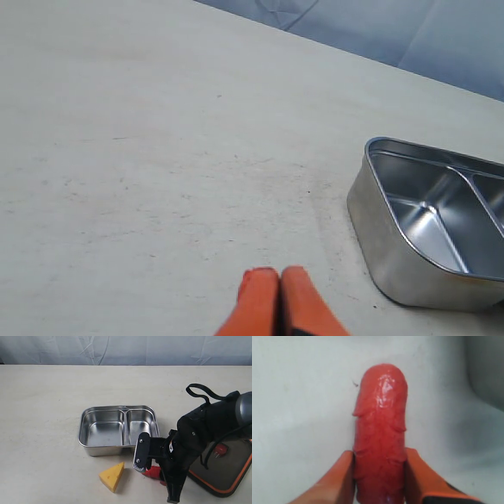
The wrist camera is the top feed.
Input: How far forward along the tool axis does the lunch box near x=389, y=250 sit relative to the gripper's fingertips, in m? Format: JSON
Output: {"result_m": 0.167}
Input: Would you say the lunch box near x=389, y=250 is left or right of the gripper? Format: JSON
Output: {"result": "right"}
